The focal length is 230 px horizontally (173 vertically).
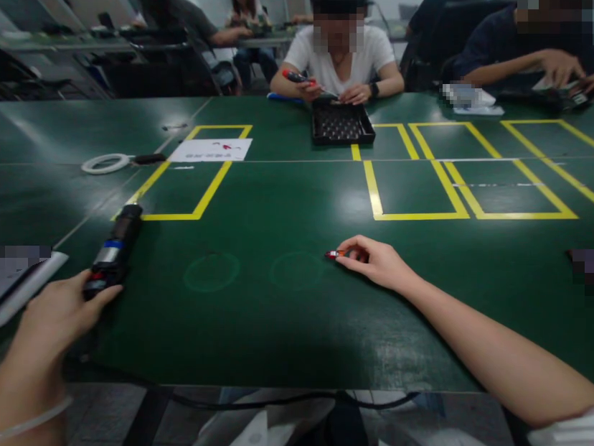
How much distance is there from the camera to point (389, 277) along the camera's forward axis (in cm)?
28.7

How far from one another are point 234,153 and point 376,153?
0.412 metres

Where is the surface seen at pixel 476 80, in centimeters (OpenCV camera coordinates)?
(69.3, -72.8, 83.8)

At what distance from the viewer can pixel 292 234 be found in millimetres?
455

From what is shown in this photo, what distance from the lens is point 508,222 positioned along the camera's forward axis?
0.388 meters

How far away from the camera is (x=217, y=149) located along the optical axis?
74.3cm

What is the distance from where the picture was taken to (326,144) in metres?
0.705

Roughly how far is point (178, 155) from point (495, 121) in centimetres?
103.8

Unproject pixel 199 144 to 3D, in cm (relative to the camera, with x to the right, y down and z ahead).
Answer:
(-29.6, -32.1, 78.4)

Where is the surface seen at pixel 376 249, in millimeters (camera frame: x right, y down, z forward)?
(114, 49, 306)

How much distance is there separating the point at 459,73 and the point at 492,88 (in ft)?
0.499

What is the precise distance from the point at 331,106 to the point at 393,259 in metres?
0.916

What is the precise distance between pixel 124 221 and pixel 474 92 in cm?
123.4

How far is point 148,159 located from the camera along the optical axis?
0.740m

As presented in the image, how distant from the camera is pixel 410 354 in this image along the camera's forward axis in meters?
0.253

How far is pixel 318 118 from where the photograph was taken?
2.711 feet

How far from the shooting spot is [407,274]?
280 millimetres
